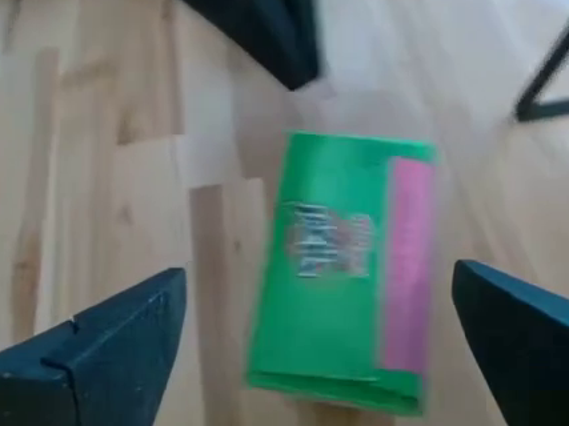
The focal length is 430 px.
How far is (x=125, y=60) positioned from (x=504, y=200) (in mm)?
265

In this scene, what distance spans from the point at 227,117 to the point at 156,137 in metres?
0.05

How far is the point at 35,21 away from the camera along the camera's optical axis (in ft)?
1.07

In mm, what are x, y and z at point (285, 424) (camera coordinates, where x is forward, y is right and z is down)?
(205, 1, 100)

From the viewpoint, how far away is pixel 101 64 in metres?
0.30

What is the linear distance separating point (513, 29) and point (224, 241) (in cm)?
24.2

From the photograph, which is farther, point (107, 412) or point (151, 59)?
point (151, 59)

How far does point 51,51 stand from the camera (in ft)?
1.02

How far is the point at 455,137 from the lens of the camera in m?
0.26

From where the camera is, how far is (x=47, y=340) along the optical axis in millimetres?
65

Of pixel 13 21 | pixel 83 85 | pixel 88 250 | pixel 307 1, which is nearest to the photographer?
pixel 307 1

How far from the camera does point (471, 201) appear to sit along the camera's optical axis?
244mm

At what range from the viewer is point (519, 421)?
3.25 inches

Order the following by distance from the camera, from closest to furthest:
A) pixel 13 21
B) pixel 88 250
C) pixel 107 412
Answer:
1. pixel 107 412
2. pixel 88 250
3. pixel 13 21

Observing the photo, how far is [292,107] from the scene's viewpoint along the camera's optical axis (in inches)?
10.95

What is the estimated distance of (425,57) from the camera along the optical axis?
0.942 feet

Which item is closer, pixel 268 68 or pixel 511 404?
pixel 511 404

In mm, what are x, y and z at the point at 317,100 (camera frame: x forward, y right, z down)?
(279, 22, -73)

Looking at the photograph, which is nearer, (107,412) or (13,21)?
(107,412)

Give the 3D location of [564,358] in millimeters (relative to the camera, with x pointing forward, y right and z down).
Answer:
(70, 45, 24)

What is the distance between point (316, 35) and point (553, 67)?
5.49 inches

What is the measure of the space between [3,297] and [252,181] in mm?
154

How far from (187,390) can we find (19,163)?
0.18m
